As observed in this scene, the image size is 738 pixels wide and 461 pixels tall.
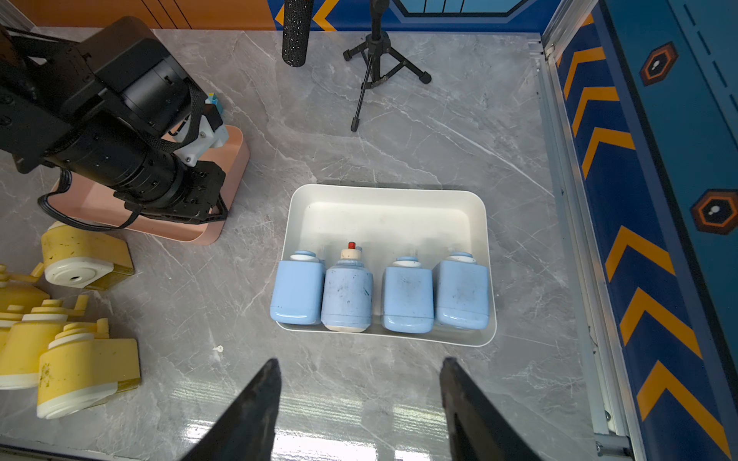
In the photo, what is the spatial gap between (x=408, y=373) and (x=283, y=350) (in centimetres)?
16.5

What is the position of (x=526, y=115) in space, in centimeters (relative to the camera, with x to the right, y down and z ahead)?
(28.7, -17.8, 44.8)

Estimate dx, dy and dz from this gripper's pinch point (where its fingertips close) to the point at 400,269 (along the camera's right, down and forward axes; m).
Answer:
(0.043, -0.005, 0.193)

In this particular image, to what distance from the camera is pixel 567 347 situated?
327 mm

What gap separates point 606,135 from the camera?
412 millimetres

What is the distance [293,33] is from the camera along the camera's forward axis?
1.260ft

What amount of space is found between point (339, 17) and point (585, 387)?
712 mm

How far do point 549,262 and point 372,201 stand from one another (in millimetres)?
263

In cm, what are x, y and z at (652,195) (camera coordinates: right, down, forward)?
(38.2, -3.5, 33.8)

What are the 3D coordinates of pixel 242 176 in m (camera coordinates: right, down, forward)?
(-0.200, -0.075, 0.435)

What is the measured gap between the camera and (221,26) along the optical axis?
582 millimetres

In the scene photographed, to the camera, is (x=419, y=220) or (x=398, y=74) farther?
(x=398, y=74)

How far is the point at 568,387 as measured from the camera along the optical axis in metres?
0.313

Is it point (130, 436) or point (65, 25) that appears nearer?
point (130, 436)

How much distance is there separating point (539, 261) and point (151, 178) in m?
0.477

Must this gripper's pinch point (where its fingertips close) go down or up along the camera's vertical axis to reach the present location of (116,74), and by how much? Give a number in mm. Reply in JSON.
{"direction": "up", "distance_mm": 155}

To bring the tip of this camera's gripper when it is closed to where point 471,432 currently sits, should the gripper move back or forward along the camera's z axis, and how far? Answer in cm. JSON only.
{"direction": "back", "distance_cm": 2.4}

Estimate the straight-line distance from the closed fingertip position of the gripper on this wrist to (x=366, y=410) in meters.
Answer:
0.273

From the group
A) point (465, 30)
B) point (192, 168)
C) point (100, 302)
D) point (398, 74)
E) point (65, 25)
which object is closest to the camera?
point (192, 168)

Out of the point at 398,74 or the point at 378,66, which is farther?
the point at 398,74

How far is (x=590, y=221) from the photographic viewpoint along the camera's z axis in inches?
16.88

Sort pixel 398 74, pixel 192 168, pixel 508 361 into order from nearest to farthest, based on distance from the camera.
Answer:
pixel 192 168 < pixel 508 361 < pixel 398 74

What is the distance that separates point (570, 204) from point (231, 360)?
54.6 centimetres

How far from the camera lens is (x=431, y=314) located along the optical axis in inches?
10.76

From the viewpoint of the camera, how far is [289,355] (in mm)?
341

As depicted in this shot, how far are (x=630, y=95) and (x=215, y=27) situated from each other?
78.9cm

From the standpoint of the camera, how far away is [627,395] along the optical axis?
34.3 centimetres
